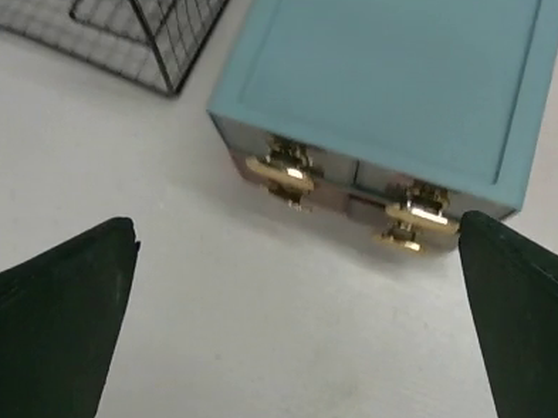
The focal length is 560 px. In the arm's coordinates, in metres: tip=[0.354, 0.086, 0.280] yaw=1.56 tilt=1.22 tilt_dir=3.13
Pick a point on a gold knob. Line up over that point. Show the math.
Gold knob: at (422, 205)
Going straight down, the gripper lands at: (314, 307)
Offset right in the image ≈ 0.060 m
Offset up in the image ≈ 0.042 m
Image right, in the arm's axes = (cos(yaw), sin(yaw)) = (cos(1.56), sin(1.56)) = (0.011, 1.000)
Image up, in the arm's axes = (-sin(yaw), cos(yaw)) = (-1.000, 0.011)
Move = offset right × image right + offset up × image up = 0.060 × (0.011, 1.000) + 0.042 × (-1.000, 0.011) = (-0.041, 0.060) m
Target = tip + move = (0.354, 0.086) + (-0.041, 0.060) = (0.313, 0.146) m
Length of the move = √((-0.041)² + 0.060²) = 0.073 m
Lined up before the move (within 0.02 m)? 0.073 ≥ 0.02, so no
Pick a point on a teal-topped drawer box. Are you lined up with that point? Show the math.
Teal-topped drawer box: at (388, 71)
Going straight down, the gripper lands at: (314, 307)
Offset right in the image ≈ 0.042 m
Offset up in the image ≈ 0.105 m
Image right, in the arm's axes = (cos(yaw), sin(yaw)) = (cos(1.56), sin(1.56)) = (0.011, 1.000)
Image up, in the arm's axes = (-sin(yaw), cos(yaw)) = (-1.000, 0.011)
Move = offset right × image right + offset up × image up = 0.042 × (0.011, 1.000) + 0.105 × (-1.000, 0.011) = (-0.105, 0.043) m
Target = tip + move = (0.354, 0.086) + (-0.105, 0.043) = (0.249, 0.129) m
Length of the move = √((-0.105)² + 0.043²) = 0.113 m
Lined up (within 0.02 m)? 0.113 ≥ 0.02, so no
